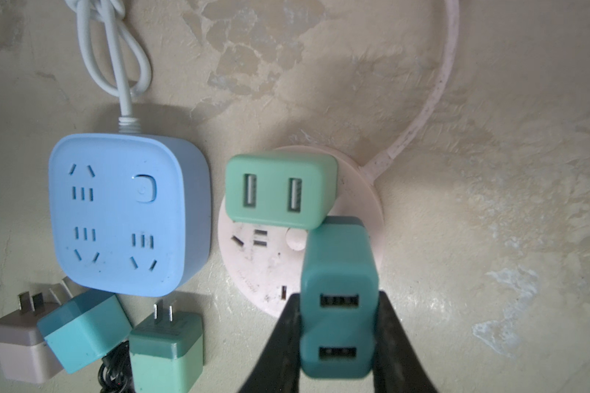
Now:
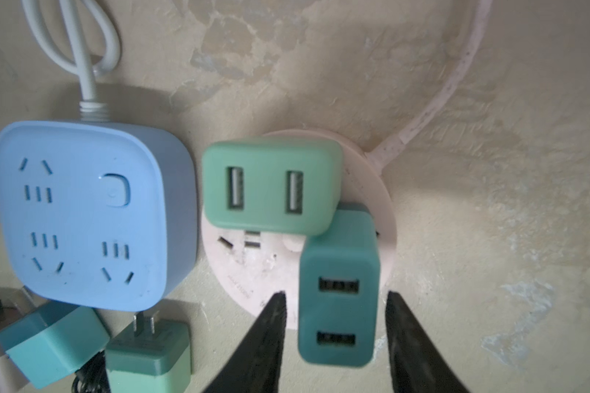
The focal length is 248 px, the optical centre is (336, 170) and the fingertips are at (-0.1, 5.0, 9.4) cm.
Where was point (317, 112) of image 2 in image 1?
[313, 119]
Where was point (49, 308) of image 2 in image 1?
[83, 298]
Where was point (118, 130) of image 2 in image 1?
[149, 139]
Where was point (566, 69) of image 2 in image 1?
[527, 73]
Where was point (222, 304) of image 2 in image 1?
[232, 296]
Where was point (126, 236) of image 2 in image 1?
[152, 228]
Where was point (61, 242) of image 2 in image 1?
[98, 235]
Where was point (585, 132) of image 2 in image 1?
[549, 127]
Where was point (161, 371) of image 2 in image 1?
[177, 355]
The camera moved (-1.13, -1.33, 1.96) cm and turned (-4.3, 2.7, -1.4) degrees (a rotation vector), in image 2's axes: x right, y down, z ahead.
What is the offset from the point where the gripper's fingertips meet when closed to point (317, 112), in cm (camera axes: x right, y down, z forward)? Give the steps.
Match in image 1: (313, 119)
Lens distortion: small
With the camera's turn undone = (313, 119) rotated by (4.3, -2.7, 1.4) degrees = (302, 98)
Parallax in x = 302 - 317 = -15 px
Pixels from centre = 302 - 336 = -34 px
Depth = (focal length × move right - pixels from centre × move ahead) / parallax = (248 × (-1.13) - (-34) × 1.96) / (-15) = (-280.24 - (-66.64)) / (-15) = -213.6 / (-15) = 14.2 cm
Right of the camera ≈ -1.1 cm
Down from the camera ≈ -3.1 cm
From the fingertips = (right, down, depth) - fingertips = (-1.1, -3.1, 14.2) - (-0.1, 5.0, 9.4) = (-1.0, -8.1, 4.8) cm
Between the fingers? no
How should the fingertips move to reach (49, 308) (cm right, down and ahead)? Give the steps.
Match in image 1: (83, 298)
Lens distortion: small
With the camera's turn undone = (83, 298) rotated by (4.3, -2.7, 1.4) degrees = (65, 275)
Parallax in y = 275 - 308 = -33 px
Pixels from centre = 275 - 170 = 105 px
Depth = (focal length × move down - pixels from centre × move ahead) / parallax = (248 × (-1.33) - 105 × 1.96) / (-33) = (-329.84 - 205.8) / (-33) = -535.64 / (-33) = 16.2 cm
Right of the camera ≈ -18.8 cm
Down from the camera ≈ 8.5 cm
From the fingertips = (right, down, depth) - fingertips = (-18.8, 8.5, 16.2) - (-0.1, 5.0, 9.4) = (-18.7, 3.5, 6.8) cm
Between the fingers? no
